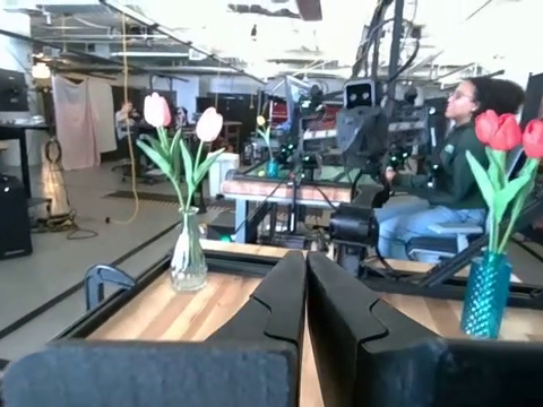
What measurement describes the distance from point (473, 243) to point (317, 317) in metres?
0.663

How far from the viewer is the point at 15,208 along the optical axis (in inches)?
112.25

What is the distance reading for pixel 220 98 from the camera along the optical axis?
5.332 m

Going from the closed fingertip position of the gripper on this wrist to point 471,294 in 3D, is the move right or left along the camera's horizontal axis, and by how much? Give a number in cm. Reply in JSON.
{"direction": "right", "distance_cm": 29.5}

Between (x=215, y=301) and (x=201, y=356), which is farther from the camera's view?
(x=215, y=301)

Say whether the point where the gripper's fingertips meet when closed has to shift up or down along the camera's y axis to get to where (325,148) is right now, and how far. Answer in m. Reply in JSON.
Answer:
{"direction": "up", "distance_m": 0.102}

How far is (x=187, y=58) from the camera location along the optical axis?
5.118 meters

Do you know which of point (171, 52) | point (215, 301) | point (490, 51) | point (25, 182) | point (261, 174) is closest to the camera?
point (215, 301)

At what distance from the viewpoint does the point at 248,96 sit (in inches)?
207.50

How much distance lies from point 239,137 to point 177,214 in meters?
1.611

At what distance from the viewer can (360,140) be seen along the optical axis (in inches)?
19.49

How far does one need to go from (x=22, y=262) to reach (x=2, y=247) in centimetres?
22.2

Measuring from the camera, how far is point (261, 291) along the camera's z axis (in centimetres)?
7.7

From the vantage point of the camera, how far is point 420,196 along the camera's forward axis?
1877 mm

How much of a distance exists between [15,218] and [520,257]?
440.4 cm

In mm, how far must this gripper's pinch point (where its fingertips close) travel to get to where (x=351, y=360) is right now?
45

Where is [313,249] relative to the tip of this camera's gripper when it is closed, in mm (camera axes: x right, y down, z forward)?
(87, 86, 736)

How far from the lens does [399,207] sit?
6.917 ft

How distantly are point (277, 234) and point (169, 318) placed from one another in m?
2.277

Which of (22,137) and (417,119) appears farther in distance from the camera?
(22,137)

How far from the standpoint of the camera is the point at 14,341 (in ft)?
6.123

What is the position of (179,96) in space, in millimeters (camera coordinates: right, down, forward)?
(-1338, -1552, 5333)

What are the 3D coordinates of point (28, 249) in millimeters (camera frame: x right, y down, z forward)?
(-1987, 375, 2984)

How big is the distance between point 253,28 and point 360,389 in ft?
17.077

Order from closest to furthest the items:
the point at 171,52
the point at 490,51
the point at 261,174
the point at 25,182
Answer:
the point at 261,174
the point at 25,182
the point at 490,51
the point at 171,52

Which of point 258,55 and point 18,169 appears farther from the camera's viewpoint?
point 258,55

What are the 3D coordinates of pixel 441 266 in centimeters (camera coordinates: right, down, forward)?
(31.3, 11.6, 66.9)
